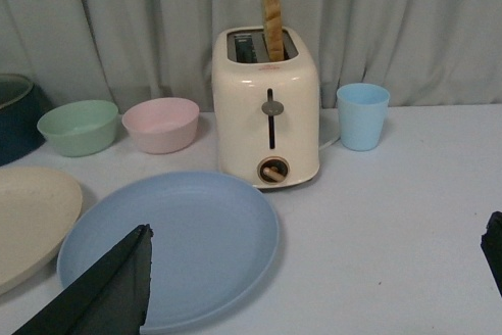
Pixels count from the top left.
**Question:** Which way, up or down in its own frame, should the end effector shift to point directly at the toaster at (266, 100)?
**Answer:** To aim directly at the toaster at (266, 100), the end effector must shift, in its own frame, down.

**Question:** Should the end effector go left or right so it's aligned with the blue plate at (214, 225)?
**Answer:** The blue plate at (214, 225)? left.

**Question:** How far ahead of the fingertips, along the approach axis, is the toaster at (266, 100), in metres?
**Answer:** 0.343 m or so.

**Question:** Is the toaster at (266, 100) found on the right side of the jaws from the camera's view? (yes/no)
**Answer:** no

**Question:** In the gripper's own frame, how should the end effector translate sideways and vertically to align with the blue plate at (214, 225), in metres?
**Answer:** Move the gripper 0.073 m to the left and 0.262 m down.

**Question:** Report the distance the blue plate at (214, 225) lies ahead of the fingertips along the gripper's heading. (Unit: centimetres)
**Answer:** Approximately 28.6 cm.

